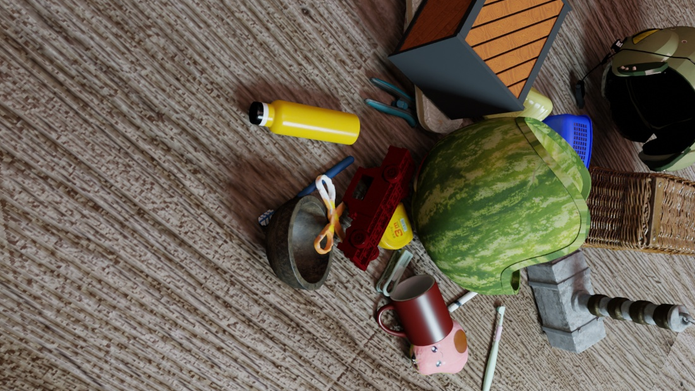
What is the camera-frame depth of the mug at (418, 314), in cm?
87.5
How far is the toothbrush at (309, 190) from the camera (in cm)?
78.6
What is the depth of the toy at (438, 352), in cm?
91.4
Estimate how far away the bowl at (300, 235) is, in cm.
74.6
